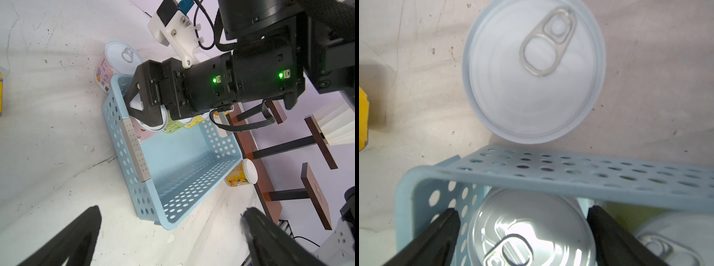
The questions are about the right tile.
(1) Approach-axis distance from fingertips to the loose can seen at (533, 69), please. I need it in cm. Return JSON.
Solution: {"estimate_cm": 2.2}
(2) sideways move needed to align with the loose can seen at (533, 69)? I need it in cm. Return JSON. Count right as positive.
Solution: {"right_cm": 0.6}
